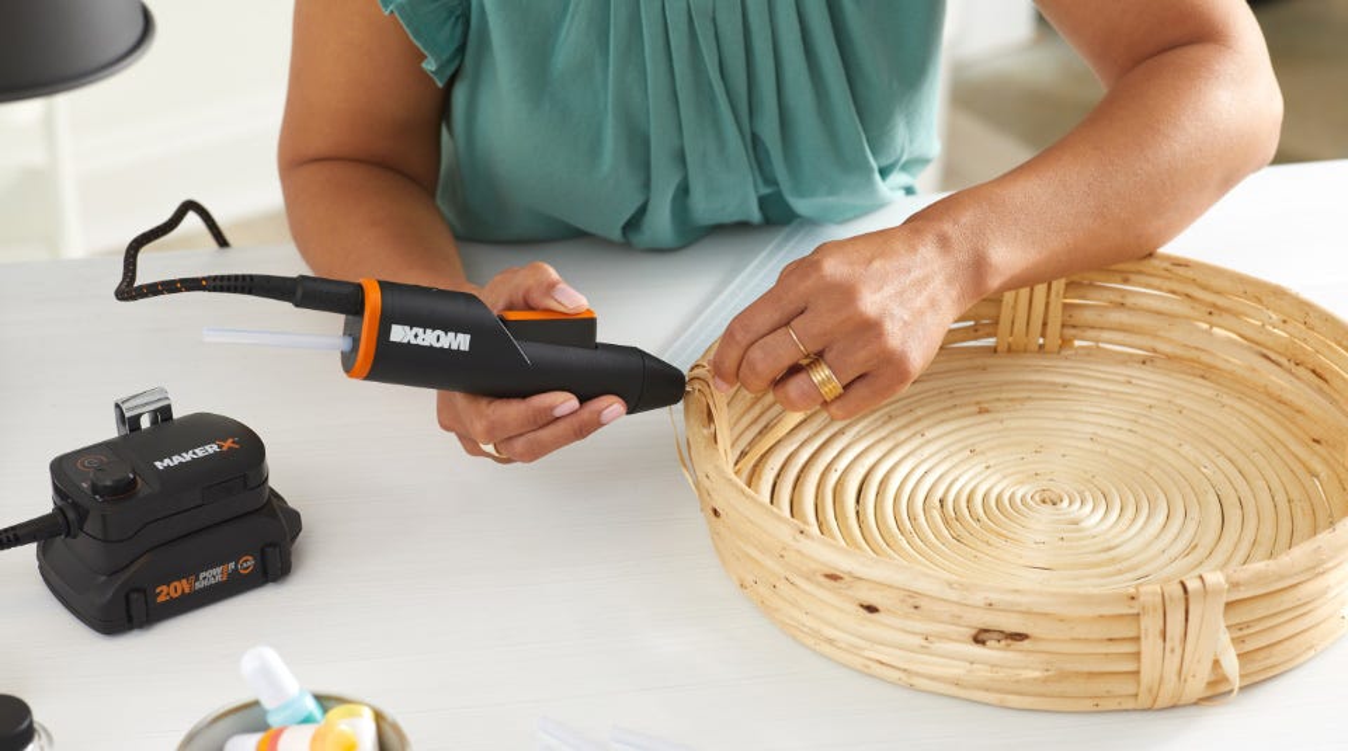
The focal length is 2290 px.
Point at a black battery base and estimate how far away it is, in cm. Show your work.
Location: (173, 570)
Opposite edges: (58, 598), (294, 539)
Size in the image = sqrt((294 - 58)**2 + (598 - 539)**2) = 243 px
Physical size ~ 11.3 cm
Distance from the camera = focal length * physical size / size in the image = 2290 * 11.3 / 243 = 106.5 cm
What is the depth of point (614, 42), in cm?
132.5
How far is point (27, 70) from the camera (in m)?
0.977
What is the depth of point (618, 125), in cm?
135.3
